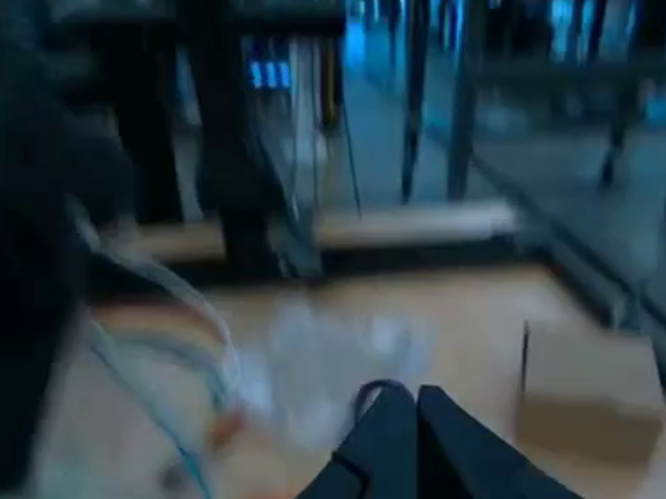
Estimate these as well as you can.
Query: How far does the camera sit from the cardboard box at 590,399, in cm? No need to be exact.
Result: 44
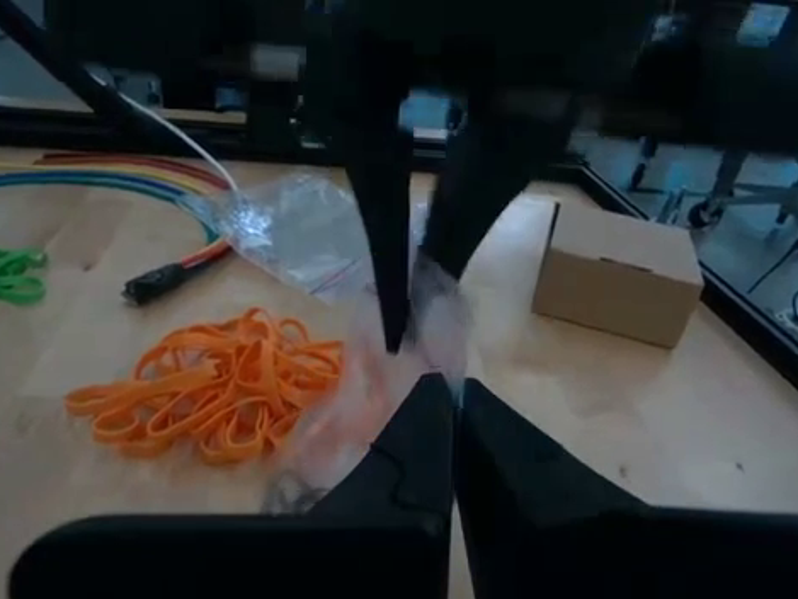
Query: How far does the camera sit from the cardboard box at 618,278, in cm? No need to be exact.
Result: 37
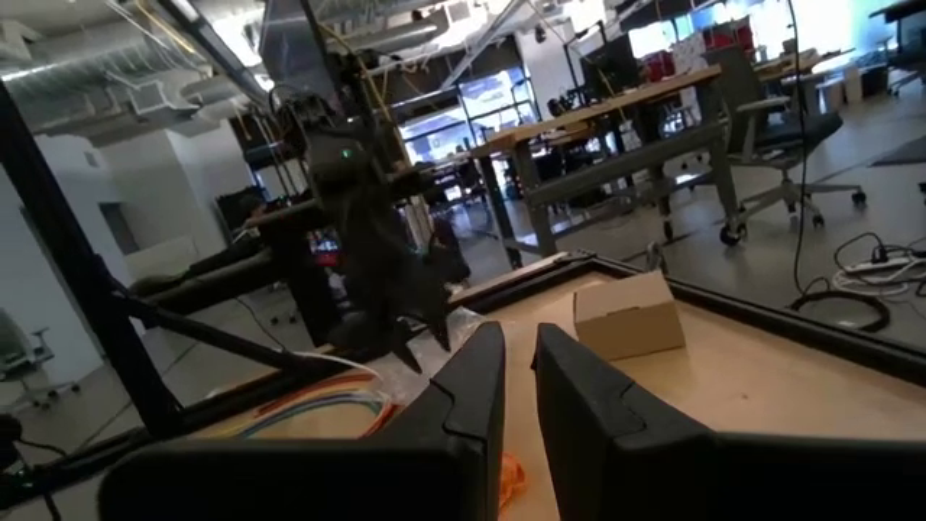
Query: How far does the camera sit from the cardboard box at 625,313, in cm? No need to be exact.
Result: 49
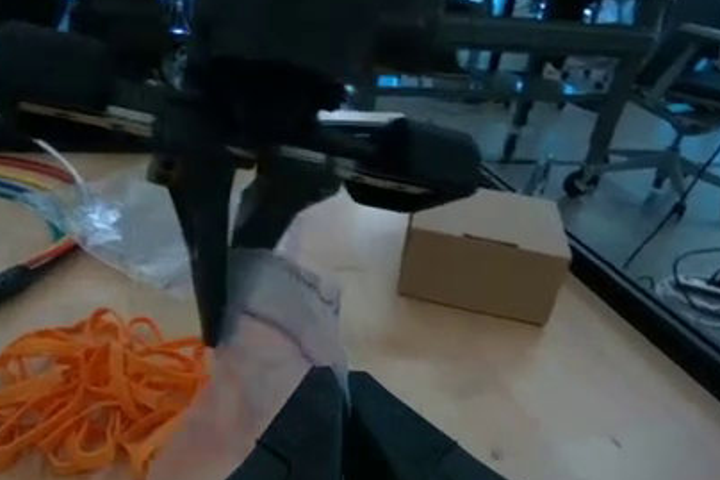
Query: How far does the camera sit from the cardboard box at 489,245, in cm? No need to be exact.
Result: 37
